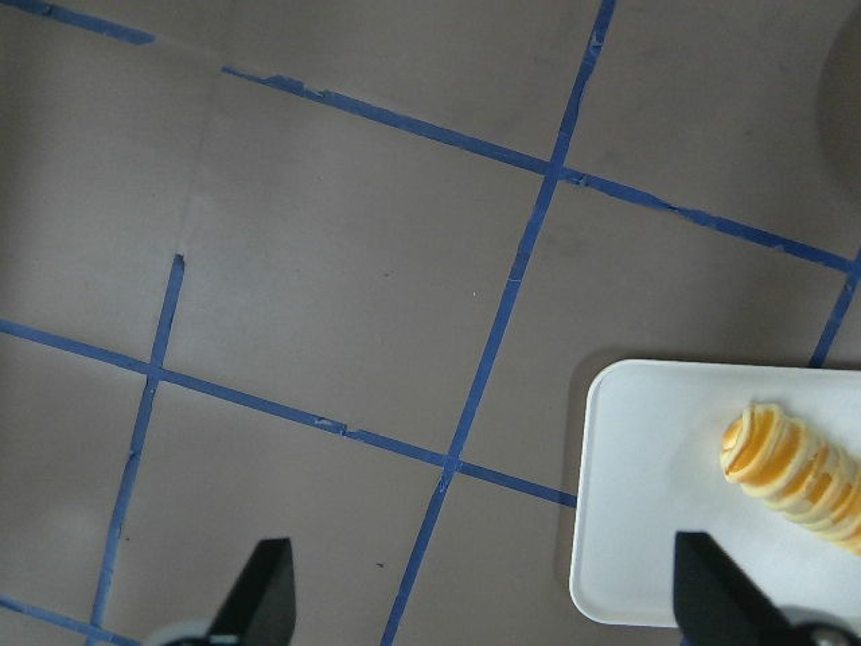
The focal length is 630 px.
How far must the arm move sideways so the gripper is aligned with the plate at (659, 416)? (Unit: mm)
158 to the right

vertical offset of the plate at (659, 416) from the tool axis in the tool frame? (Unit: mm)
45 down

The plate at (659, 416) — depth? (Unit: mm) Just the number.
476

